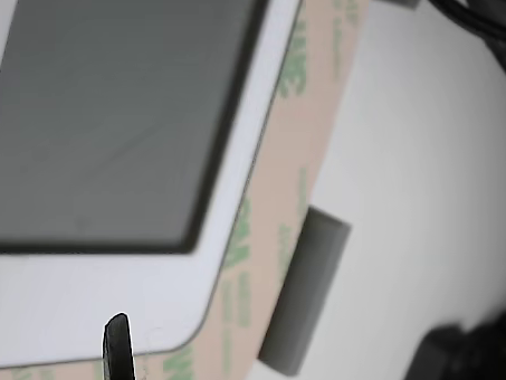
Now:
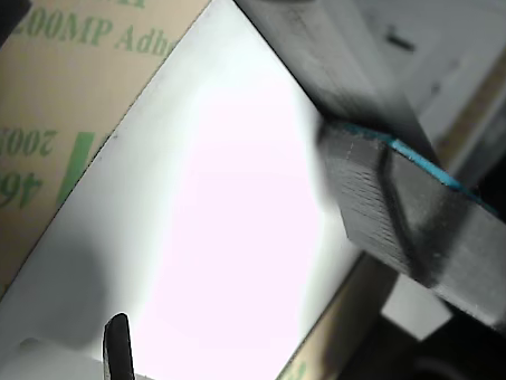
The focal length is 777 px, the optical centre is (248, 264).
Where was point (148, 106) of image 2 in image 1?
out of view
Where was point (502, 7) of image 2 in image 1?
out of view
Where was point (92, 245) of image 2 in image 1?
out of view
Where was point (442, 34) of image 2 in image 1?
out of view
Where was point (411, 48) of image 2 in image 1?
out of view
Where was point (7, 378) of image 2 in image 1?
out of view
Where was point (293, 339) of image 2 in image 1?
out of view
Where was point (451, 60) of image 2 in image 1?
out of view
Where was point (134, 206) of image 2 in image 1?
out of view
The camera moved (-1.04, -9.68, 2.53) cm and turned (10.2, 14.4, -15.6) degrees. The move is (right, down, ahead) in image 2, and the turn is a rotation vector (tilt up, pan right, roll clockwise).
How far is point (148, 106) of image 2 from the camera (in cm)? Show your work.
Match in image 1: out of view, so can't triangulate
Depth by eye ~ 11.6 cm
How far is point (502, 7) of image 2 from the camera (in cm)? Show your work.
Match in image 1: out of view, so can't triangulate
Depth by eye ~ 188.6 cm
